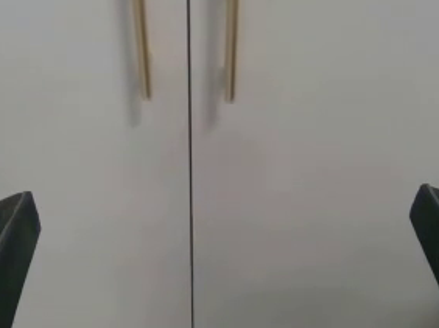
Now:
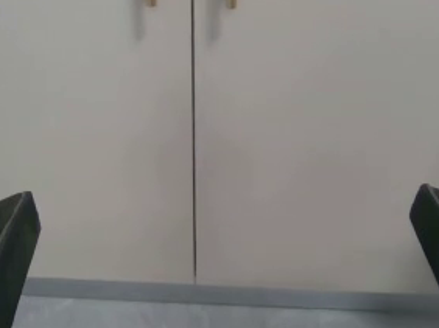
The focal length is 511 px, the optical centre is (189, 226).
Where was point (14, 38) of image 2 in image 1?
[5, 122]
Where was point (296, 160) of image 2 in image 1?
[296, 236]
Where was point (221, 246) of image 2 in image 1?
[220, 311]
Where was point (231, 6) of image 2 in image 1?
[229, 99]
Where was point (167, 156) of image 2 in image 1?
[163, 231]
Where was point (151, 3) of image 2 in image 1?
[147, 95]
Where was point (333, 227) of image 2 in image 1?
[334, 296]
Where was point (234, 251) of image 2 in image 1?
[232, 316]
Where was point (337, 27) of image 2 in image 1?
[339, 115]
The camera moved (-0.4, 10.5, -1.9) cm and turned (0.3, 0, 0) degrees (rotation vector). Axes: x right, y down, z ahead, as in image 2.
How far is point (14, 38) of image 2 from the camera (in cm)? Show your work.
Match in image 1: (5, 122)
Lens distortion: small
Without the rotation = (5, 122) rotated by (-0.3, 0, 0) degrees = (5, 125)
Shift in y = 125 − 38 = 87 px
Pixels from centre = 125 − 226 = -101 px
Depth = (focal length × move down − pixels from centre × move ahead) ÷ shift = (511 × 10.5 − (-101) × (-1.9)) ÷ 87 = (5365.5 − 191.9) ÷ 87 = 5173.6 ÷ 87 = 59.5 cm
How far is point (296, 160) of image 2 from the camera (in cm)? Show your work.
Match in image 1: (296, 236)
Lens distortion: small
Without the rotation = (296, 236) rotated by (-0.3, 0, 0) degrees = (296, 239)
Shift in y = 239 − 160 = 79 px
Pixels from centre = 239 − 226 = 13 px
Depth = (focal length × move down − pixels from centre × move ahead) ÷ shift = (511 × 10.5 − 13 × (-1.9)) ÷ 79 = (5365.5 − (-24.7)) ÷ 79 = 5390.2 ÷ 79 = 68.2 cm
